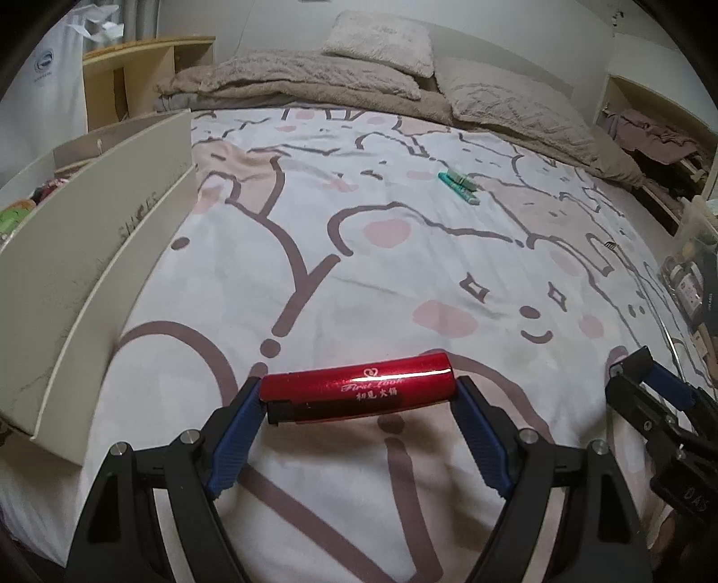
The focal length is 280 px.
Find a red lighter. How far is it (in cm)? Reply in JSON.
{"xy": [404, 383], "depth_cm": 10.4}
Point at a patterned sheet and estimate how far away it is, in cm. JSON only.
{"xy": [325, 245], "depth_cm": 22.6}
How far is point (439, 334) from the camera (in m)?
0.17
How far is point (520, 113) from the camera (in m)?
0.62
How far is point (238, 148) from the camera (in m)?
0.36
